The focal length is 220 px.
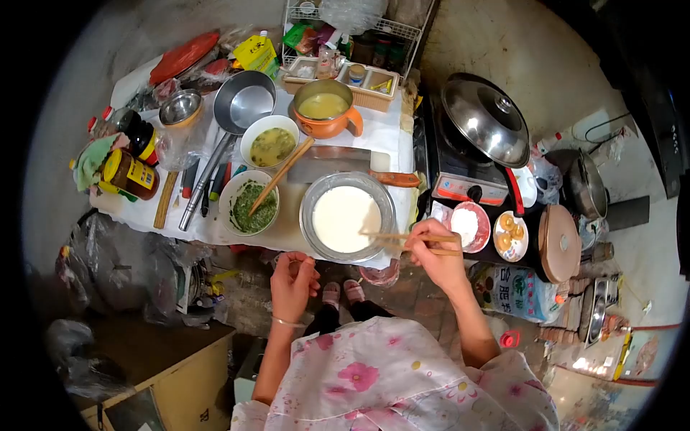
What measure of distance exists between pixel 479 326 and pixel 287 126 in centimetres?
53.9

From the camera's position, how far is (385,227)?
0.45 m

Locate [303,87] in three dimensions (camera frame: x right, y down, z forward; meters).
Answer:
(-0.135, -0.331, 0.442)

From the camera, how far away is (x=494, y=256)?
0.65m

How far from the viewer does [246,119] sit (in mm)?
491

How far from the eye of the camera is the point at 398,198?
51.7 cm

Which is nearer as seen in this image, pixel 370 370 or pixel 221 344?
pixel 370 370

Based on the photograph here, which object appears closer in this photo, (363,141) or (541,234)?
(363,141)

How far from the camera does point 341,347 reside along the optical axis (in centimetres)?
32.0

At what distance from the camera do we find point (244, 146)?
16.82 inches

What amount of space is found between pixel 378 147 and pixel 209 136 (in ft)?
1.48

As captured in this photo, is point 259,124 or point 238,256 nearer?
point 259,124

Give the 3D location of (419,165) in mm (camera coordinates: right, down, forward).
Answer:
(188, -190, 658)

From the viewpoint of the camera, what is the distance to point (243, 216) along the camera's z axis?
0.43 meters

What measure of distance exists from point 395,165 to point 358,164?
0.09 metres

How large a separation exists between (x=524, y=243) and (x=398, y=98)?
66.4 centimetres

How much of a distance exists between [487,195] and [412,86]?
0.43 metres

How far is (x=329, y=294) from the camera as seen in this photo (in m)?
1.22

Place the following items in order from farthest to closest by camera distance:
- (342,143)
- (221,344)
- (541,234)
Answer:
1. (221,344)
2. (541,234)
3. (342,143)

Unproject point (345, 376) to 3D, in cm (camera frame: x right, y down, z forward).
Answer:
(-2.1, 21.7, 26.4)

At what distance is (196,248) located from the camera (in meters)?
0.85

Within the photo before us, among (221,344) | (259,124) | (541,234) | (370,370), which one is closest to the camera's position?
(370,370)

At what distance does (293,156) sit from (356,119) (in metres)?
0.18
